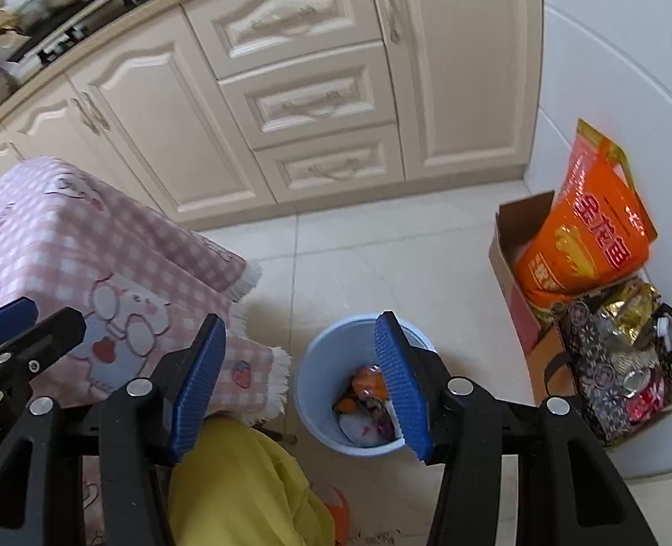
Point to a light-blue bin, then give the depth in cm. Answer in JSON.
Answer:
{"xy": [325, 359], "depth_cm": 64.5}

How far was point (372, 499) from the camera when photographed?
647mm

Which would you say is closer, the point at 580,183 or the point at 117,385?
the point at 117,385

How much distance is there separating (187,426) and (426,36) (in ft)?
2.685

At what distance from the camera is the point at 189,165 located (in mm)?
924

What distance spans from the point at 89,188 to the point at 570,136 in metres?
0.933

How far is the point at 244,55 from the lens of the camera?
65.3cm

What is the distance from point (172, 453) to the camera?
6.4 centimetres

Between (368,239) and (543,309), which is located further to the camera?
(368,239)

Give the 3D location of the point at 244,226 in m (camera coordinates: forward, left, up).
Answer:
(1.170, 0.316, 0.158)

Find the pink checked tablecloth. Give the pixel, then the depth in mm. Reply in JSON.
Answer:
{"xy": [73, 235], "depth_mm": 234}

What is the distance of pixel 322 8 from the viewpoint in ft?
1.875

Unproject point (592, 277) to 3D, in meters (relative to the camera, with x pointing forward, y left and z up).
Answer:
(0.553, -0.507, -0.026)

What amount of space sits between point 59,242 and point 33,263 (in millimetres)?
32

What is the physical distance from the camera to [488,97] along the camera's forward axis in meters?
0.754

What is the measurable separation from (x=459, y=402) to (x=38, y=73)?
3.957 feet

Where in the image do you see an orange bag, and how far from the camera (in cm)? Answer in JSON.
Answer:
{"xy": [586, 235], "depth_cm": 55.7}

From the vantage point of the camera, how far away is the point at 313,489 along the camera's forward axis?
66.8cm

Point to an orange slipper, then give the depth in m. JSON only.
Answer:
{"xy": [338, 506], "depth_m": 0.632}

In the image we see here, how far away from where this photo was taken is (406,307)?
889 mm

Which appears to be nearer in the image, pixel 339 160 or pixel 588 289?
pixel 588 289
